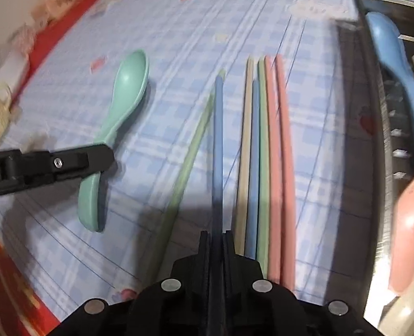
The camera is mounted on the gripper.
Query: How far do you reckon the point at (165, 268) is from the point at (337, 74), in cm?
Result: ~19.1 cm
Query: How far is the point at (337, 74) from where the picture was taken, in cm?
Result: ~16.5 cm
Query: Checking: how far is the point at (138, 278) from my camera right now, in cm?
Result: ~15.2 cm
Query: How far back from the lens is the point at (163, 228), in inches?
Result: ~6.4 in
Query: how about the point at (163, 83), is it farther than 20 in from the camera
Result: no
